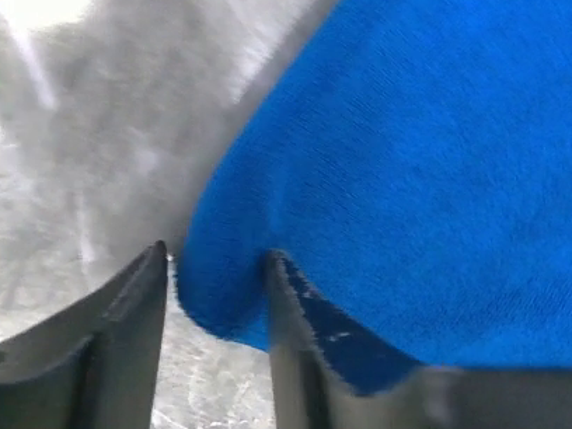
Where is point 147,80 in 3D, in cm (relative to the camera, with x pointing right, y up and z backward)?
(-3.4, 3.3, -13.1)

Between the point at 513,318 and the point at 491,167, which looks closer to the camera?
the point at 491,167

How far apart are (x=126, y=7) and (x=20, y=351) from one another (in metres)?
0.082

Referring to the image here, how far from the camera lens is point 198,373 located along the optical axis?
0.566ft

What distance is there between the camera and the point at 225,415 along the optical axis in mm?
183

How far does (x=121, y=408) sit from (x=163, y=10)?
87mm

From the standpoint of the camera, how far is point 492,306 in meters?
0.178

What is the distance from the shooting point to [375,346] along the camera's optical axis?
0.085 m

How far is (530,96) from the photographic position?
0.153m

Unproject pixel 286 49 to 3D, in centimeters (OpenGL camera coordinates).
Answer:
(0.0, 4.1, -13.6)

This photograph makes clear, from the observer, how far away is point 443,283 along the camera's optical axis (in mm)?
171

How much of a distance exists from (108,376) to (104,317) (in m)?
0.011

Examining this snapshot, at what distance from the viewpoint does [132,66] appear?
0.128 meters

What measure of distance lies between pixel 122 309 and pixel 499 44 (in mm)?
114

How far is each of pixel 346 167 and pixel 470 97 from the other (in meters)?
0.037

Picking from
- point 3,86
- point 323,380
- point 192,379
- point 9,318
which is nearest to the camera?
point 323,380

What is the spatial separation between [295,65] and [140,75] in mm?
38

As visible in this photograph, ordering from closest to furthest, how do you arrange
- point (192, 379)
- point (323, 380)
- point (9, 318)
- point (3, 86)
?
point (323, 380) < point (3, 86) < point (9, 318) < point (192, 379)

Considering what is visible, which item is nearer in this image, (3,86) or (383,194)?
(3,86)

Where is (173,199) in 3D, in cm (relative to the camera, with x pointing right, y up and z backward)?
(-3.0, 0.4, -14.6)

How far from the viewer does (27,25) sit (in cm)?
11.9

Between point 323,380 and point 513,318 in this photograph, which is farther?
point 513,318

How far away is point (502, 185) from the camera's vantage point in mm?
162
